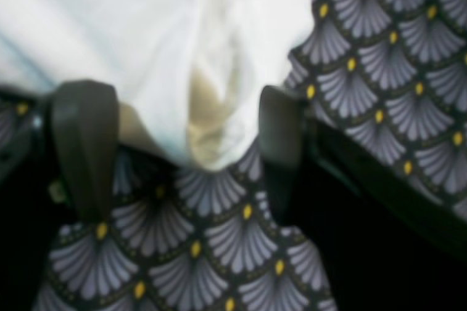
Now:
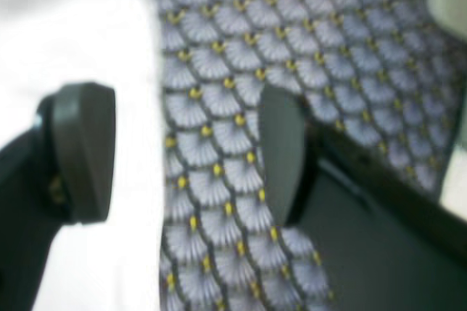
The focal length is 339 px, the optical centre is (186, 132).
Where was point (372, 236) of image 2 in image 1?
on the gripper
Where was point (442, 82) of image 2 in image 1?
out of view
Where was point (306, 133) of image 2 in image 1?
on the gripper
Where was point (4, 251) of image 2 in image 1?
on the gripper
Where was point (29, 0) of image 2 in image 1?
out of view
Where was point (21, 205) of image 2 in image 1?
on the gripper
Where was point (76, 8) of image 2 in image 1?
out of view
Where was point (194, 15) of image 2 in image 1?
out of view
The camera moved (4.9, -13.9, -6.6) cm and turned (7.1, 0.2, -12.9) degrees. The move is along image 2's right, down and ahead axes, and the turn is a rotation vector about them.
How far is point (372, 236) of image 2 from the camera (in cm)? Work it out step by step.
In image 1: it moves with the camera, so can't triangulate
Depth by eye ≈ 6.6 cm
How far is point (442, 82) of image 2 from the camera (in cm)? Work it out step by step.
In image 1: out of view, so can't triangulate
Depth by eye ≈ 30.0 cm
